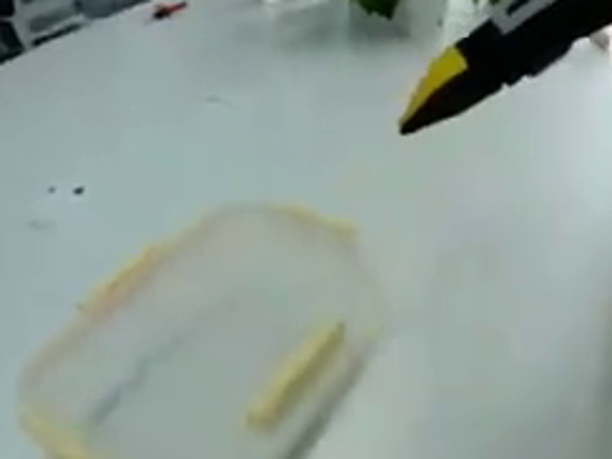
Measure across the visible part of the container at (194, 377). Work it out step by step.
True size: about 13.4 cm
Opposite edges: (118, 273), (312, 436)
Apparent size = sqrt((312 - 118)^2 + (436 - 273)^2) = 253 px
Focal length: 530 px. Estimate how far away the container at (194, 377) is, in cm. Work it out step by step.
Depth = focal length * true size / apparent size = 530 * 13.4 / 253 = 28.1 cm
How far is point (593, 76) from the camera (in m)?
0.68
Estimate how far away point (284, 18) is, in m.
0.84
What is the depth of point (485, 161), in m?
0.48
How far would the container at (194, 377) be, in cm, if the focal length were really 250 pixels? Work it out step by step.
Depth = focal length * true size / apparent size = 250 * 13.4 / 253 = 13.2 cm
